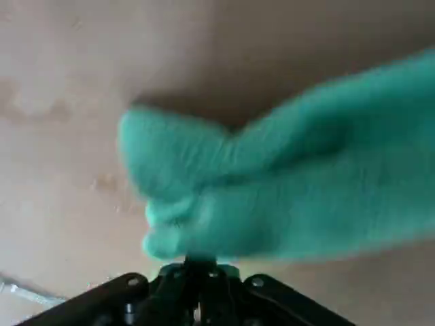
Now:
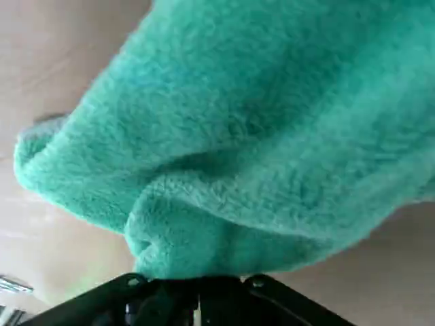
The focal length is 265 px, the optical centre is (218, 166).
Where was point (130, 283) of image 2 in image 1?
on the gripper
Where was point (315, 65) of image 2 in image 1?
out of view
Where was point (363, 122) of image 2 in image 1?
out of view
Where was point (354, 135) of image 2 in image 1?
out of view
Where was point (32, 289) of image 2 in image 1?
hidden
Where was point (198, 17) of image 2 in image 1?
out of view
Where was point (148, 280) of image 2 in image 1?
on the gripper
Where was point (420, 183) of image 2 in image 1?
out of view
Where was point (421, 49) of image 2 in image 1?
out of view
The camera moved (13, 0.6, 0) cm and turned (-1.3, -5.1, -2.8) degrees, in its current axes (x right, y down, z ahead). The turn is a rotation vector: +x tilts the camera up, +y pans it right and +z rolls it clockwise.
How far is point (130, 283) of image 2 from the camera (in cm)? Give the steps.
Same point in image 1: it moves with the camera, so can't triangulate
Depth by eye ≈ 10.1 cm
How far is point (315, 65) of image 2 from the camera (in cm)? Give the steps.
Same point in image 1: out of view, so can't triangulate
Depth by eye ≈ 7.0 cm
